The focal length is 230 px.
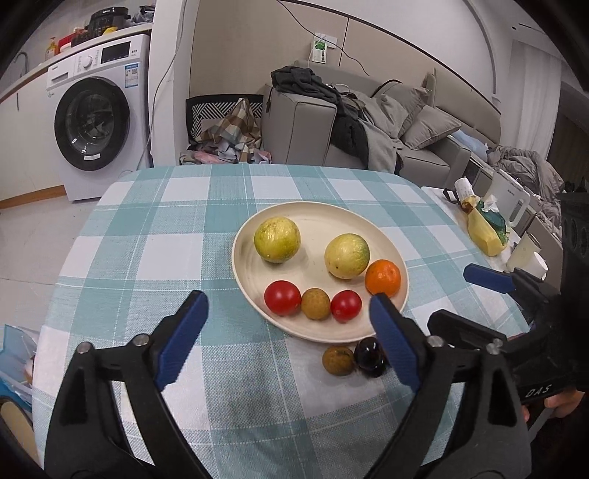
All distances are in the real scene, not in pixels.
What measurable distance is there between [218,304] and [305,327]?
0.281 feet

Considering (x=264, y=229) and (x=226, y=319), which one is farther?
(x=264, y=229)

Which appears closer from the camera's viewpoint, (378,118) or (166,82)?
(166,82)

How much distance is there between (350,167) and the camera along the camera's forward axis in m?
1.012

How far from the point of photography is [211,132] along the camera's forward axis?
133.3 cm

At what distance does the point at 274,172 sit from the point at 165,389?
0.385m

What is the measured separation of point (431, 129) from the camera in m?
1.138

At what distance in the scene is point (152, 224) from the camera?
269 mm

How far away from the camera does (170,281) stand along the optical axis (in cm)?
21.1

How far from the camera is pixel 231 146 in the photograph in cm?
133.2

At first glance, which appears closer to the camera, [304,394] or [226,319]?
[304,394]

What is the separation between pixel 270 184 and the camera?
38.9 centimetres

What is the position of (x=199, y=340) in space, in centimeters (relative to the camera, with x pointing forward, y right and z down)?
(17.2, -7.7, 9.6)

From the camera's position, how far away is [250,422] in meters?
0.124

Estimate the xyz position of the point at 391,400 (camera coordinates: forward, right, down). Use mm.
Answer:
(144, 93, 151)

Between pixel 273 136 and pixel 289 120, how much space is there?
264 mm

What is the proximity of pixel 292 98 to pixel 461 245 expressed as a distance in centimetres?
80.4

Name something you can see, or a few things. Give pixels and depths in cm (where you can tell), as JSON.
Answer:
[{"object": "sofa", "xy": [423, 162], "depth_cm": 110.4}, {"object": "brown longan", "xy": [316, 303], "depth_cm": 18.9}, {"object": "washing machine", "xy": [92, 122]}, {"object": "yellow bag", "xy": [484, 228]}, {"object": "dark round fruit", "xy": [370, 356], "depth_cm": 14.6}, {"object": "cream plate", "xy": [254, 225]}]
